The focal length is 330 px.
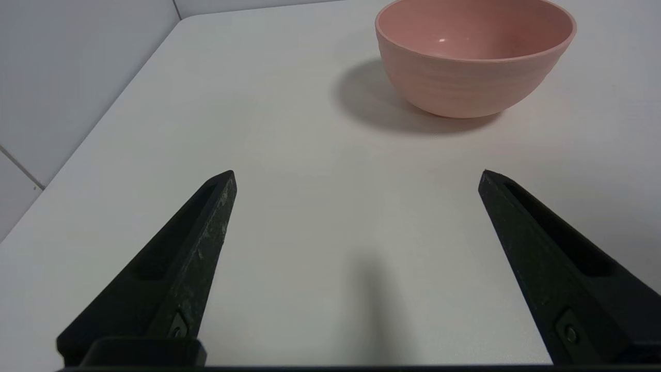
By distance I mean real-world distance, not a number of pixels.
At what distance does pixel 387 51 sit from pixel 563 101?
0.573 feet

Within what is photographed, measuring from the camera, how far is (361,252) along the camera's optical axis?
0.674 feet

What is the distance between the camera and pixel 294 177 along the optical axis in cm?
25.7

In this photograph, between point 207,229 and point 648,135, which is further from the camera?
point 648,135

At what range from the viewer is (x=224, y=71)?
0.398 m

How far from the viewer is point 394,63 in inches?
9.95

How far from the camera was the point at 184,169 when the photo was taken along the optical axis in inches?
10.83

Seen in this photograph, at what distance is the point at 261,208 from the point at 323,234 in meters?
0.052

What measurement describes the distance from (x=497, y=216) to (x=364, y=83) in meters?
0.269

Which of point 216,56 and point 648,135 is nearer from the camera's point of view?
point 648,135

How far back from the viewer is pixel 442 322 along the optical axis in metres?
0.172

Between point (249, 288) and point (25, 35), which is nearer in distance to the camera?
point (249, 288)

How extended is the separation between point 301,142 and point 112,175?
16.1cm

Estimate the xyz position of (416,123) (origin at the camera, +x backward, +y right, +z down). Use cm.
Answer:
(-29.3, 7.7, -5.7)

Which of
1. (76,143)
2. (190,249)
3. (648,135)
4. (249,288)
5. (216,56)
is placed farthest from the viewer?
(216,56)

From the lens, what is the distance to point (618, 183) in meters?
0.226

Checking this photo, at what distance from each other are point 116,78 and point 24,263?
0.233 metres

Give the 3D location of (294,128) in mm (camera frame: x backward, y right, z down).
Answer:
(-304, -33, -54)

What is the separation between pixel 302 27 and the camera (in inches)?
18.80

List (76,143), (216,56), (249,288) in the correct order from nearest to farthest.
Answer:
(249,288), (76,143), (216,56)

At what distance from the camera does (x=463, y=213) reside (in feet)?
0.722

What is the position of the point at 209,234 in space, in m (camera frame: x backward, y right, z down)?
(-0.093, -0.034, 0.013)

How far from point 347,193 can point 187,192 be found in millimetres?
123
